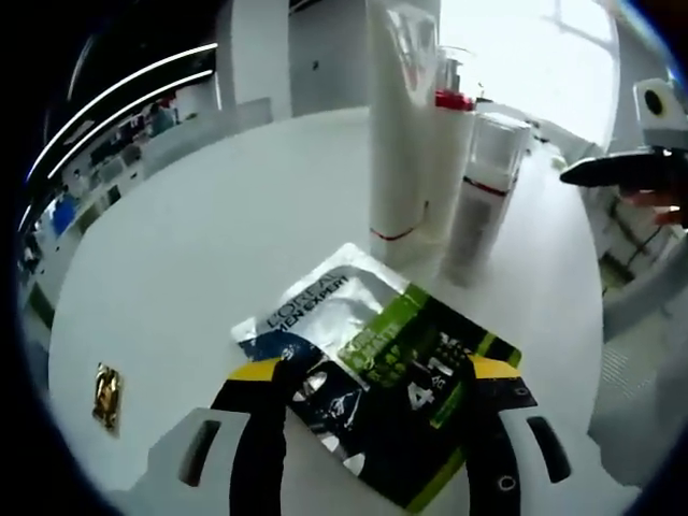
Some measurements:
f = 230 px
Question: Looking from the camera, how much further away is the red-collared pump bottle at <449, 161> than the tall white tube at <398, 129> in centimetres?
Answer: 3.5

Question: Pick the farther one: the point at <445, 388> or the point at <206, 311>.
Answer: point at <206, 311>

Question: Please report the distance between the lens and the small bottle at <481, 183>. Give it in centimetres.
Answer: 10.8

Question: Let me know whether the white table at <183, 247> is farther from the camera than 50 cm.
Answer: no

Question: Which of the two, the point at <448, 201> or the point at <377, 140>, is further from the camera?
Answer: point at <448, 201>

Question: Which one is closer up, the point at <485, 270> or the point at <297, 342>?
Answer: point at <297, 342>

